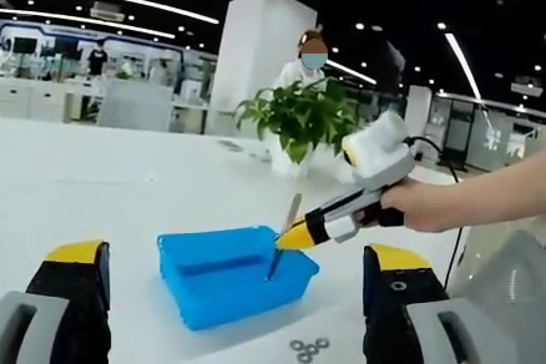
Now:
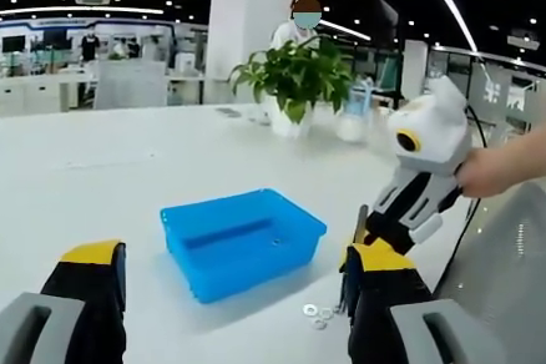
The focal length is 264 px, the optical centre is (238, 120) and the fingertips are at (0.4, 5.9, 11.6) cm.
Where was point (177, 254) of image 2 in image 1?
[170, 280]
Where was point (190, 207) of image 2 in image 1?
[186, 236]
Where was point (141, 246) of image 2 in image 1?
[134, 267]
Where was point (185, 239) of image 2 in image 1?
[179, 266]
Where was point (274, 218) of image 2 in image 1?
[268, 255]
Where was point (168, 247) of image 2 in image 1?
[162, 272]
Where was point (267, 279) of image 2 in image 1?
[256, 313]
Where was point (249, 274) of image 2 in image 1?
[240, 306]
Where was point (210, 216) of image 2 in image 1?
[204, 246]
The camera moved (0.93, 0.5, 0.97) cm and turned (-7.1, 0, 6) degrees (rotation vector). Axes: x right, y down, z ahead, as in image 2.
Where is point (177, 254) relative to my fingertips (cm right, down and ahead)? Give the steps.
In image 1: (170, 280)
Lens distortion: too large to triangulate
Depth by eye ≈ 25.2 cm
Right of the camera ≈ -6.5 cm
Down from the camera ≈ 14.5 cm
From the fingertips = (right, down, depth) − fingertips = (-6.5, 14.5, 25.2) − (0.4, 5.9, 11.6) = (-6.9, 8.6, 13.6) cm
Between the fingers? no
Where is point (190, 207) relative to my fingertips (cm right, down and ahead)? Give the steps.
In image 1: (186, 236)
Lens distortion: too large to triangulate
Depth by eye ≈ 31.2 cm
Right of the camera ≈ -6.0 cm
Down from the camera ≈ 10.9 cm
From the fingertips = (right, down, depth) − fingertips = (-6.0, 10.9, 31.2) − (0.4, 5.9, 11.6) = (-6.4, 5.0, 19.6) cm
Between the fingers? no
